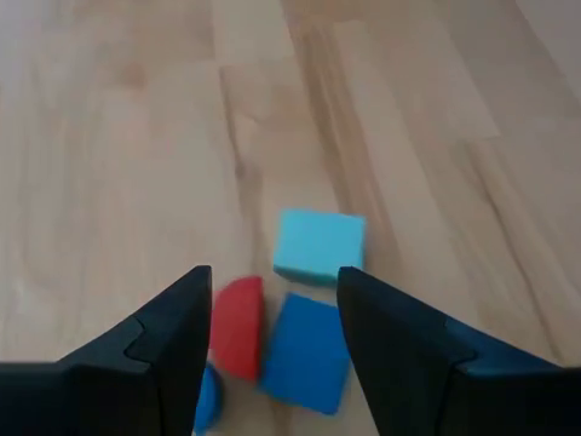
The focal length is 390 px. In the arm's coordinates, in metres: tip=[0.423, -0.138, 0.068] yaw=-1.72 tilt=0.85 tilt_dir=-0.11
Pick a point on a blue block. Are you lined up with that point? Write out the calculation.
Blue block: pixel (309, 359)
Going straight down, the gripper lands at: (271, 330)
Offset right in the image: about 0.014 m
Offset up in the image: about -0.010 m
Image right, in the arm's axes = (cos(yaw), sin(yaw)) = (cos(-1.72), sin(-1.72)) = (-0.149, -0.989)
Image up, in the arm's axes = (-sin(yaw), cos(yaw)) = (0.989, -0.149)
Move = offset right * image right + offset up * image up = 0.014 * (-0.149, -0.989) + (-0.010) * (0.989, -0.149) = (-0.012, -0.012) m
Goal = tip + move = (0.423, -0.138) + (-0.012, -0.012) = (0.411, -0.150) m
Length of the move = sqrt((-0.012)^2 + (-0.012)^2) = 0.017 m
Lined up (within 0.02 m)? 0.017 < 0.02, so yes
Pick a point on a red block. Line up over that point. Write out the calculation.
Red block: pixel (239, 307)
Going straight down, the gripper lands at: (271, 330)
Offset right in the image: about -0.012 m
Offset up in the image: about 0.007 m
Image right, in the arm's axes = (cos(yaw), sin(yaw)) = (cos(-1.72), sin(-1.72)) = (-0.149, -0.989)
Image up, in the arm's axes = (-sin(yaw), cos(yaw)) = (0.989, -0.149)
Move = offset right * image right + offset up * image up = -0.012 * (-0.149, -0.989) + 0.007 * (0.989, -0.149) = (0.009, 0.011) m
Goal = tip + move = (0.423, -0.138) + (0.009, 0.011) = (0.432, -0.127) m
Length of the move = sqrt(0.009^2 + 0.011^2) = 0.014 m
Lined up already (within 0.02 m)? 0.014 < 0.02, so yes
